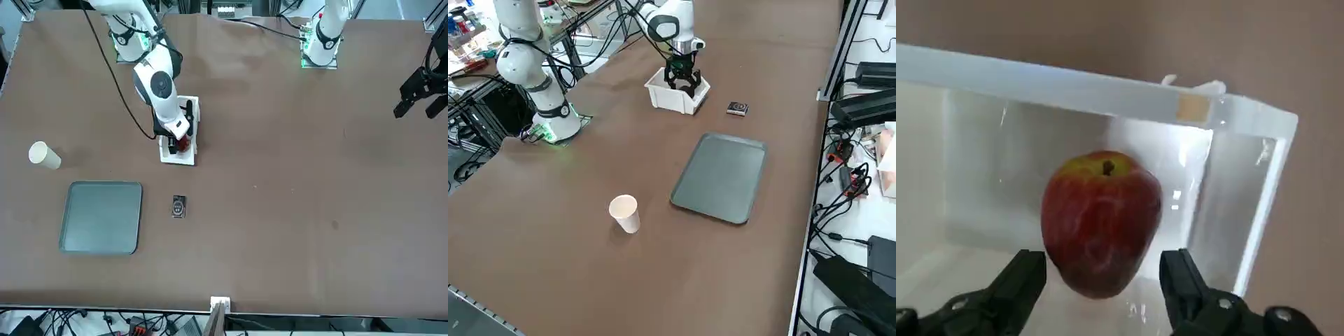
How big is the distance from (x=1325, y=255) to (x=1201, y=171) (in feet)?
0.394

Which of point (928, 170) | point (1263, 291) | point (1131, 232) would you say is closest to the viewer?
point (1131, 232)

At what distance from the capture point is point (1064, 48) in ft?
0.598

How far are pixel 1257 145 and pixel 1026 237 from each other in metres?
0.178

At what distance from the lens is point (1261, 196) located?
0.446ft

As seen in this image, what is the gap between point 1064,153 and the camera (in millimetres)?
199

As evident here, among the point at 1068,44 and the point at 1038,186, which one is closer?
the point at 1068,44

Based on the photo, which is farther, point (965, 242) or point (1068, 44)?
point (965, 242)

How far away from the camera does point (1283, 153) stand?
0.132m

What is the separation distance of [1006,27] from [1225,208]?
0.612 ft

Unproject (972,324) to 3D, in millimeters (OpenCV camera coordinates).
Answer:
(-47, 48, 84)

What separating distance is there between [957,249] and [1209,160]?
0.210 metres

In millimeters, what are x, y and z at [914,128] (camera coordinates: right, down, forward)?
(-137, -28, 177)

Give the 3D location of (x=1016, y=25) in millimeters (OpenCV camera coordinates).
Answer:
(-71, -98, 180)

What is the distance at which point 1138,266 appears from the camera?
0.510 feet

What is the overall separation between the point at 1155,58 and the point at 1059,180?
0.344ft

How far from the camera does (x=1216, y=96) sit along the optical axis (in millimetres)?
82

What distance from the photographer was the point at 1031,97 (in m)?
0.085

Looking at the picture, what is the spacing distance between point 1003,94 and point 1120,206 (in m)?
0.073

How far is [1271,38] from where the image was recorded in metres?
0.174

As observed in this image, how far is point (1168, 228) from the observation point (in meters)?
0.209

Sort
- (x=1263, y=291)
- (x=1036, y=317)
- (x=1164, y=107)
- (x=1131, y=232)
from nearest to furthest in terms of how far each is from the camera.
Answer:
1. (x=1164, y=107)
2. (x=1131, y=232)
3. (x=1036, y=317)
4. (x=1263, y=291)

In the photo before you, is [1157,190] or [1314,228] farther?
[1314,228]
